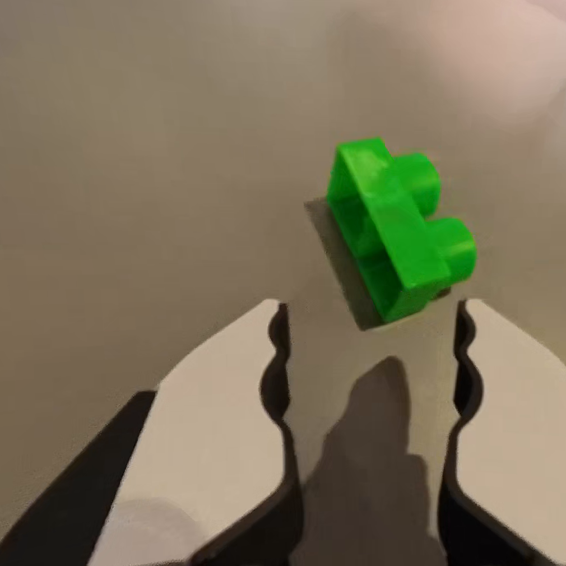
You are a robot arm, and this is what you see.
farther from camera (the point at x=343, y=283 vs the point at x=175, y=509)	point at x=343, y=283
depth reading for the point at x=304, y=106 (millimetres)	228
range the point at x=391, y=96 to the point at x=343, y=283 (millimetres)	104
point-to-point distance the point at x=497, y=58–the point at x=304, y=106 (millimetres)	108
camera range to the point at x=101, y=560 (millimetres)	63
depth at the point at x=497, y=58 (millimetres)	235
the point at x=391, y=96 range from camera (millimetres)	228
